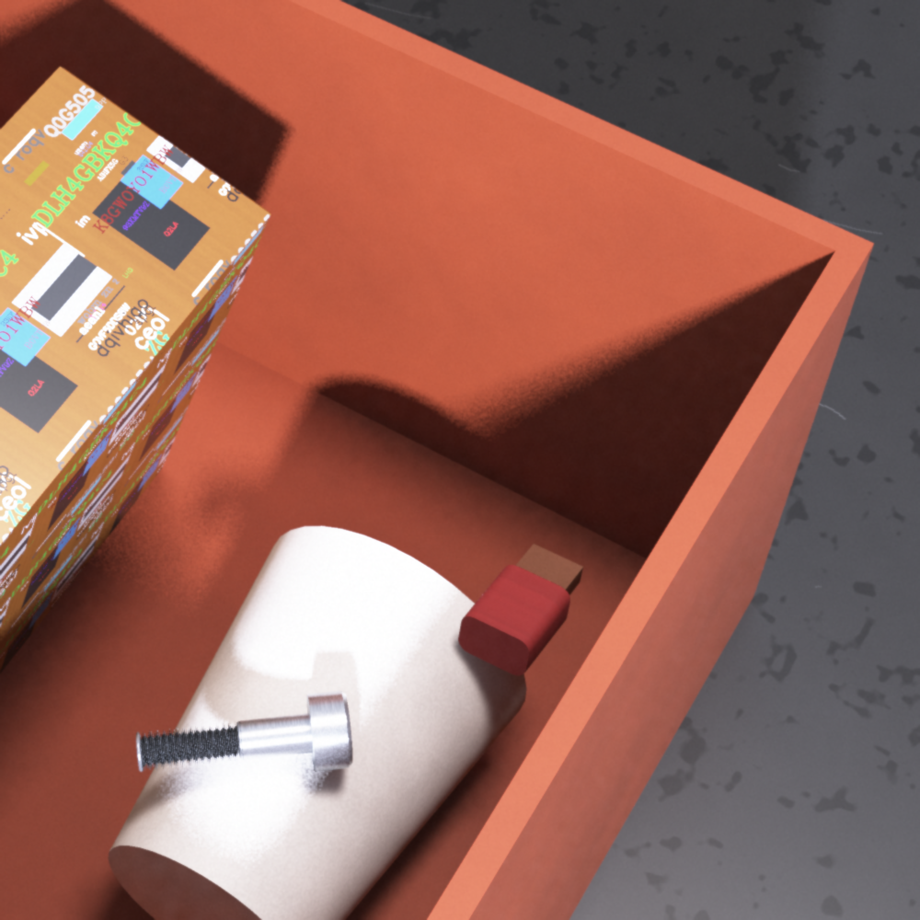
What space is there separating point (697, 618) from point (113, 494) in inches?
6.66

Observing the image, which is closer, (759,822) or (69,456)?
(69,456)

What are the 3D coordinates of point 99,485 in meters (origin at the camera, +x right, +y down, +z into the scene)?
(-0.094, 0.007, 0.559)

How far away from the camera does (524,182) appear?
551 mm

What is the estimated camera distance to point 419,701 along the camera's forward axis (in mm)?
547

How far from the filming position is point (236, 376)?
2.245ft

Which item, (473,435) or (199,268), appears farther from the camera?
(473,435)

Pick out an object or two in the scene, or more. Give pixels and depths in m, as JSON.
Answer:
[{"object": "plug", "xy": [521, 611], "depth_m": 0.546}]

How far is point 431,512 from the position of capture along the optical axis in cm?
66.0

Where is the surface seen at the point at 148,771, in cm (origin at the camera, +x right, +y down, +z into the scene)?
(-8.8, 8.8, 60.8)

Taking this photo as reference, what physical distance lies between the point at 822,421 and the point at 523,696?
0.168 m

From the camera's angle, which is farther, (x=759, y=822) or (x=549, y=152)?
(x=759, y=822)

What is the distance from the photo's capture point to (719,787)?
2.027ft

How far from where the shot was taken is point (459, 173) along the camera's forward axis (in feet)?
1.843

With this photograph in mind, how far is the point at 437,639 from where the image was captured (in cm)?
55.2

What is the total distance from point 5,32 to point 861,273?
0.863 ft

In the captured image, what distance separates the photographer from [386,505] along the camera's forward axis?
0.661 meters

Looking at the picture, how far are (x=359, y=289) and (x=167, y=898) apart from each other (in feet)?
0.609
